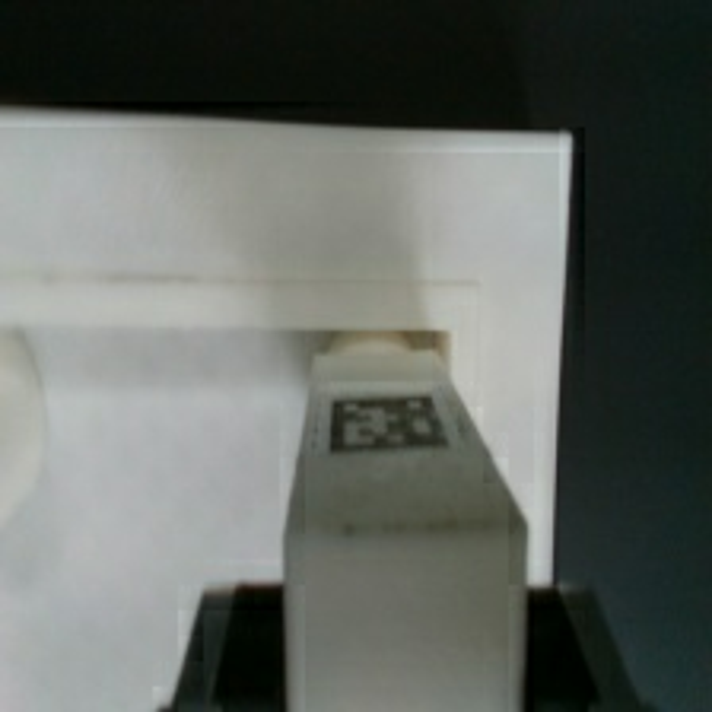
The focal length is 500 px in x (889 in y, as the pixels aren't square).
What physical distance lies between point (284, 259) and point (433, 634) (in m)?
0.07

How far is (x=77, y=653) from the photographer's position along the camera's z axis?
0.528 feet

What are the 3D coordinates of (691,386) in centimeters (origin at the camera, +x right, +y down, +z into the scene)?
(10.2, 0.6, 15.5)

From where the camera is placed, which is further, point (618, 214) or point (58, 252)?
point (618, 214)

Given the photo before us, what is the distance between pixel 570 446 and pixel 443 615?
108 mm

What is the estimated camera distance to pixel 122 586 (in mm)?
158

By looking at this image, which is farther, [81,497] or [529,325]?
[81,497]

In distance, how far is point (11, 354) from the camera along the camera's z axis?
5.61 inches

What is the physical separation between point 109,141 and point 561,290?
0.352 feet

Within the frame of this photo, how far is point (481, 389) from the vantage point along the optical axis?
4.89 inches

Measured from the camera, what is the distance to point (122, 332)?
14.6 cm

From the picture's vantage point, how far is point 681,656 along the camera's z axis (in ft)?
0.55

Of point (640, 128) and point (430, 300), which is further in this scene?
point (640, 128)

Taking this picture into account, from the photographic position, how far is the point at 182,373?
14.9 centimetres

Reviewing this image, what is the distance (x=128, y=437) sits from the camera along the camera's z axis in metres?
0.15

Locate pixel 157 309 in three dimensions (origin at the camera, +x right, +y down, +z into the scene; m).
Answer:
(-0.049, -0.006, 0.122)

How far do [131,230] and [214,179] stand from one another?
2.1cm

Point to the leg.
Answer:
(398, 510)
